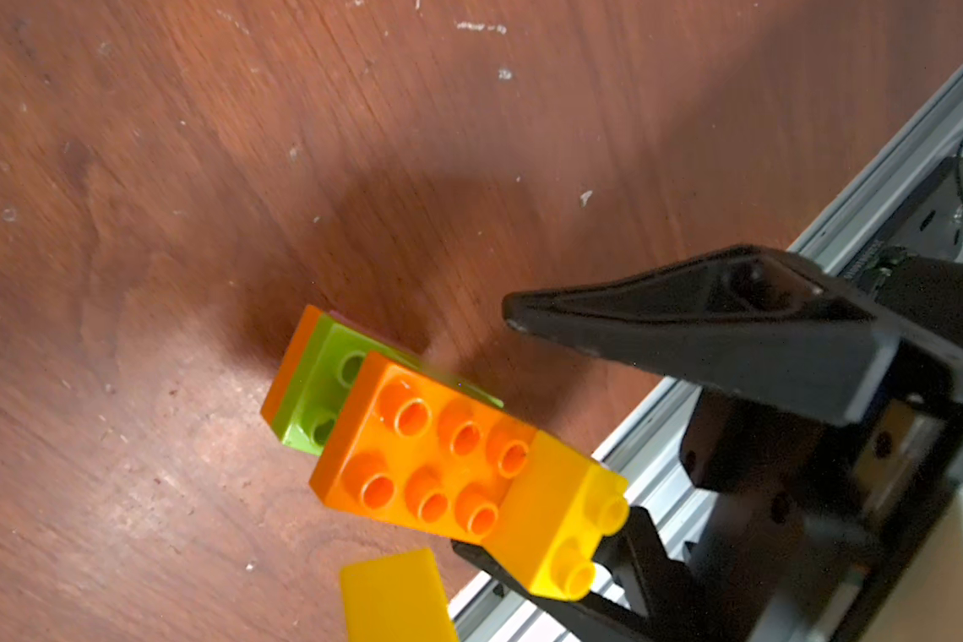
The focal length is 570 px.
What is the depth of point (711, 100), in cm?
23.3
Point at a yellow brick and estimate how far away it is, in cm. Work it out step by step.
Position in the image: (563, 508)
Opposite edges: (523, 586), (591, 457)
Span in pixels = √((591 - 523)² + (586 - 457)²) = 146 px
Actual span ≈ 3.3 cm
Depth = focal length × actual span / span in pixels = 570 × 3.3 / 146 = 12.9 cm
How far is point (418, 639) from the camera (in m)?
0.08
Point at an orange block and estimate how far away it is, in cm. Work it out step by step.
Position in the image: (422, 459)
Opposite edges: (394, 523), (455, 390)
Span in pixels = √((455 - 394)² + (523 - 390)²) = 146 px
Actual span ≈ 3.2 cm
Depth = focal length × actual span / span in pixels = 570 × 3.2 / 146 = 12.5 cm
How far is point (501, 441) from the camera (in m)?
0.14
